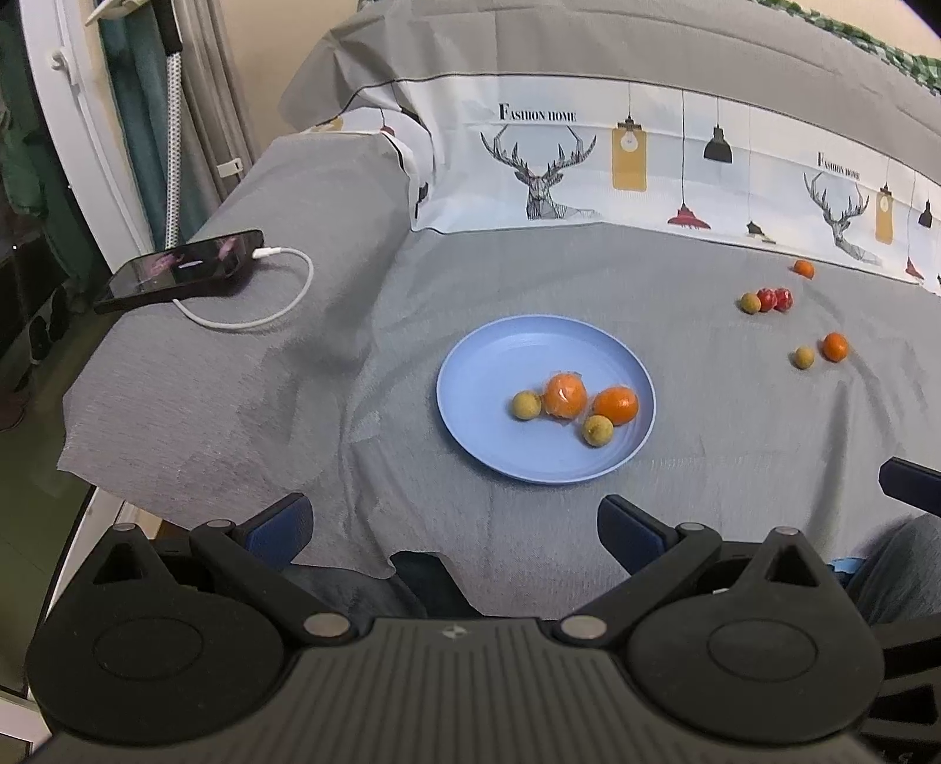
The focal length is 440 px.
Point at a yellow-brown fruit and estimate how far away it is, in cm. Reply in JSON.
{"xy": [750, 303], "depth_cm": 46.3}
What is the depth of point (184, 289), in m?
0.279
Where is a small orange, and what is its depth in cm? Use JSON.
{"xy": [803, 269], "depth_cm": 50.1}
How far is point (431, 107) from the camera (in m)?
0.608
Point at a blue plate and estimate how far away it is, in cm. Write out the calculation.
Position in the image: (500, 353)
Endpoints: (436, 391), (656, 409)
Size in the image = √((656 - 436)² + (409 - 391)²) = 221 px
Physical size ≈ 19.8 cm
Distance from the camera = focal length · physical size / size in the image = 440 · 19.8 / 221 = 39.4 cm
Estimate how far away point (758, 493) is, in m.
0.315
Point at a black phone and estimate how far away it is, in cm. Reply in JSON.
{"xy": [183, 268], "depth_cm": 29.4}
